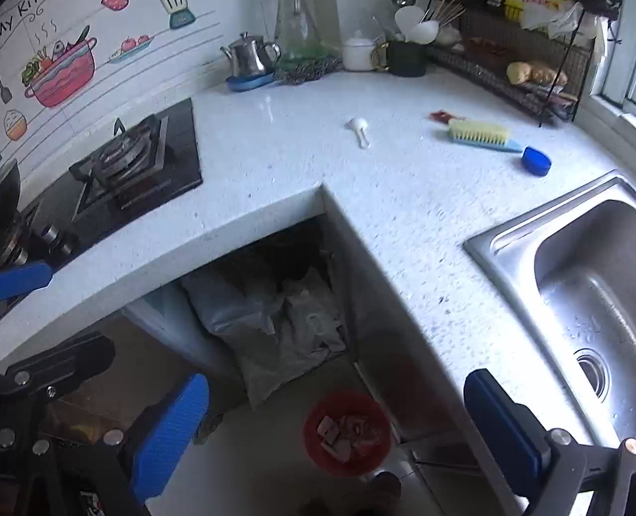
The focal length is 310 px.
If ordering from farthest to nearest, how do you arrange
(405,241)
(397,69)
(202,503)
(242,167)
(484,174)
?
1. (202,503)
2. (397,69)
3. (242,167)
4. (484,174)
5. (405,241)

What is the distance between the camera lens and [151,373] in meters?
0.555

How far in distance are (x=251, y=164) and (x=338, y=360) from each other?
0.796 meters

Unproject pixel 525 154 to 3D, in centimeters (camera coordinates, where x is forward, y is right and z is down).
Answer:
(31.6, 27.2, -14.5)

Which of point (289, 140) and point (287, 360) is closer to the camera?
point (289, 140)

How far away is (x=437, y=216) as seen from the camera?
291mm

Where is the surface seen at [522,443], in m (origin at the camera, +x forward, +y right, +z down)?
(0.055, 0.054, 0.049)

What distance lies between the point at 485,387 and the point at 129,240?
0.419 meters

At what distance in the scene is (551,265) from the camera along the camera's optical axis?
0.338 m

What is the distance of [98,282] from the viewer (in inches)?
12.55

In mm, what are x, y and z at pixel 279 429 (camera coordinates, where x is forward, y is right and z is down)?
(892, -138, 574)

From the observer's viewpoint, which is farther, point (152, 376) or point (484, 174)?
point (152, 376)

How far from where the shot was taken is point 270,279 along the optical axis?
73.3 centimetres

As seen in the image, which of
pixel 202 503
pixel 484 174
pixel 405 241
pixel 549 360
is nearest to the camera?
pixel 549 360

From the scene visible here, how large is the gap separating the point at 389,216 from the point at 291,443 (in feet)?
2.867

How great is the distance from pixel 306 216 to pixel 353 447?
0.719 metres

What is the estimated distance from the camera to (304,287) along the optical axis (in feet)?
2.457

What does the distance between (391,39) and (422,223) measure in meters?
0.476

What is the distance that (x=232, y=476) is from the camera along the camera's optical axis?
0.805 m

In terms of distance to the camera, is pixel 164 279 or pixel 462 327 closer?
pixel 462 327

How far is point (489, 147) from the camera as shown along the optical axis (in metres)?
0.355

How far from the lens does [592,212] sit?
0.287 metres

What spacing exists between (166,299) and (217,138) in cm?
33.5
